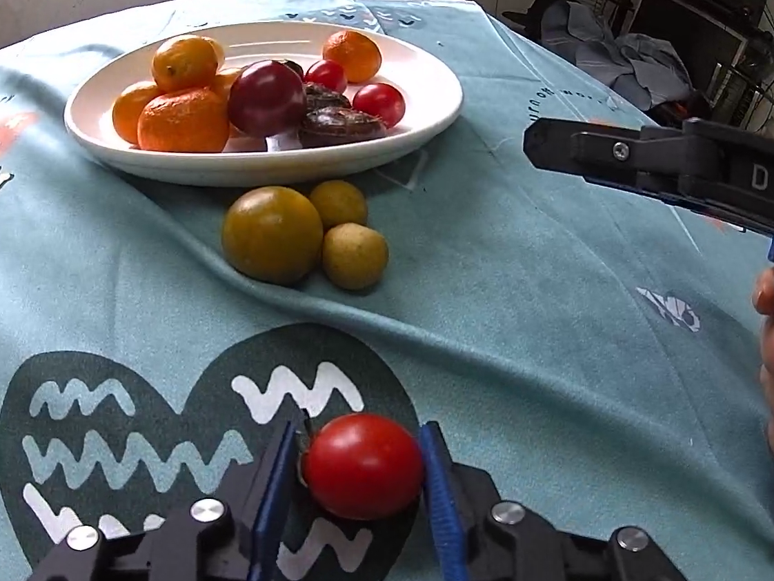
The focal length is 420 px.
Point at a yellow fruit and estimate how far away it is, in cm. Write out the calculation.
Position in the image: (273, 227)
Opposite edges: (222, 226), (321, 242)
Apparent size = √((321 − 222)² + (242 − 226)²) = 100 px
Actual size ≈ 3.7 cm
Distance from the camera = focal length × actual size / apparent size = 420 × 3.7 / 100 = 15.5 cm
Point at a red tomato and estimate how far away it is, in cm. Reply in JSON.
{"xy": [361, 466], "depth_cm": 10.1}
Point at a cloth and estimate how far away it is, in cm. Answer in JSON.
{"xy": [20, 373], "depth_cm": 12.3}
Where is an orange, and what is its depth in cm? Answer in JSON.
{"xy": [189, 121], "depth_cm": 16.6}
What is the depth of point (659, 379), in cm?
15.0
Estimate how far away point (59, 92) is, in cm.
23.3
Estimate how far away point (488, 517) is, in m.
0.075
